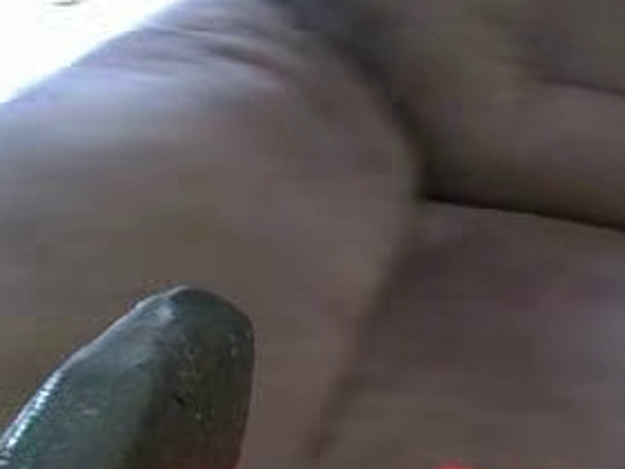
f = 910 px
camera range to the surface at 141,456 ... 7 centimeters
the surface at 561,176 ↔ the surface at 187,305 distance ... 74 centimeters
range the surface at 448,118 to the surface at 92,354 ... 75 centimeters
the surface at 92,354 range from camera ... 8 centimeters
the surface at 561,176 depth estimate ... 80 centimeters
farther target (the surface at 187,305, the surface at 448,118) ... the surface at 448,118
